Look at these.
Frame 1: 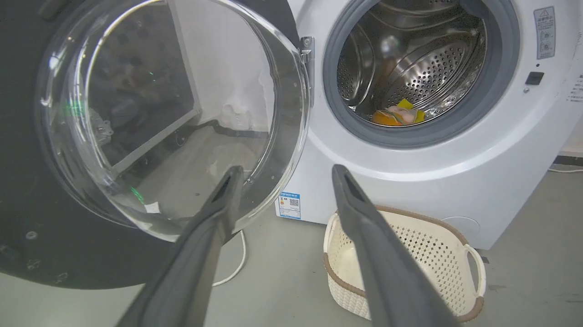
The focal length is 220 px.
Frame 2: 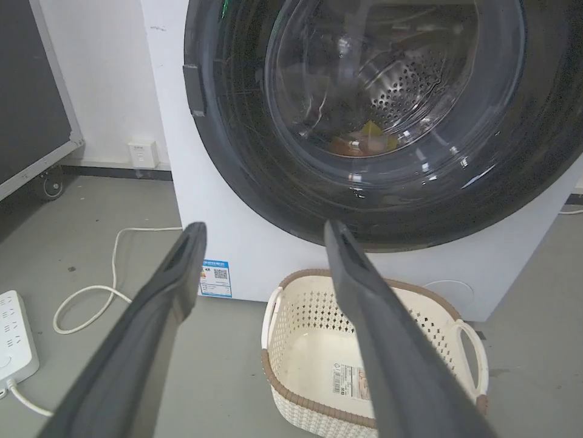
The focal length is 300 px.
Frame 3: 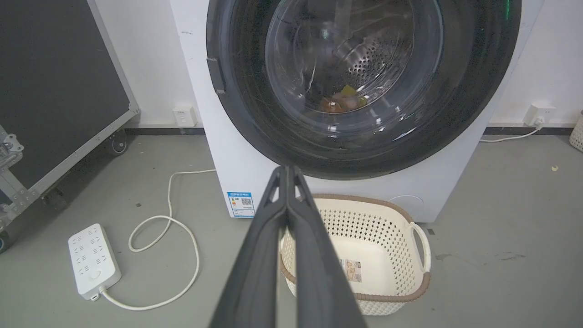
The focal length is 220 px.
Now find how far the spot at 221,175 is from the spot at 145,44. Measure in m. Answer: 0.782
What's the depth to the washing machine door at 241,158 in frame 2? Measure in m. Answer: 0.417
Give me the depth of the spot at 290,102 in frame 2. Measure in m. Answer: 0.423
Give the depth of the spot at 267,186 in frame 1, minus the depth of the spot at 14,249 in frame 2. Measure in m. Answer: -0.460
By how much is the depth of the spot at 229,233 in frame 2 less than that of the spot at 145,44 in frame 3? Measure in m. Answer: 0.393
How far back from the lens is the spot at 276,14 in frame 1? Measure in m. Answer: 0.322
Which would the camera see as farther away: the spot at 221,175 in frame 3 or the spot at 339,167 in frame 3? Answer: spot at 221,175 in frame 3
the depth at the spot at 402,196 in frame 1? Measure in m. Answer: 0.559
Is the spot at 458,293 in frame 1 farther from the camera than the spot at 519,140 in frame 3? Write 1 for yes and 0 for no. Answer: 0
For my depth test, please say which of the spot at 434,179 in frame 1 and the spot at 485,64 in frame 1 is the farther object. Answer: spot at 434,179 in frame 1
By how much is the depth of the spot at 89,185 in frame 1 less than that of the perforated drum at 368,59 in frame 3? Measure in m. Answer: 0.234
